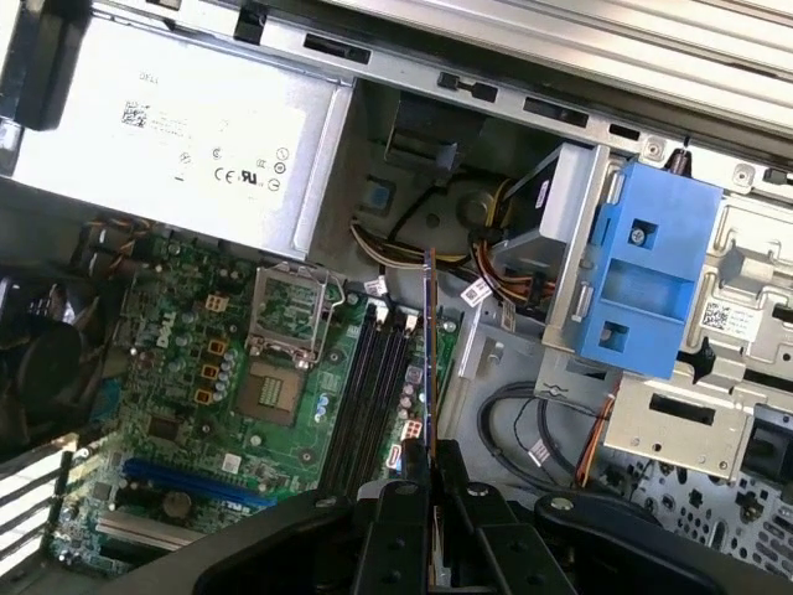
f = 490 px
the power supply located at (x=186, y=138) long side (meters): 0.115
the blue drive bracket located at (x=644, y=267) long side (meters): 0.082
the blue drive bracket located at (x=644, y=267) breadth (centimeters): 4.5
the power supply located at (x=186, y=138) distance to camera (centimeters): 20.6
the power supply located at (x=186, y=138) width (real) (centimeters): 7.5
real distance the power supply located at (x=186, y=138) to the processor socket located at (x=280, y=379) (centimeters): 19.1
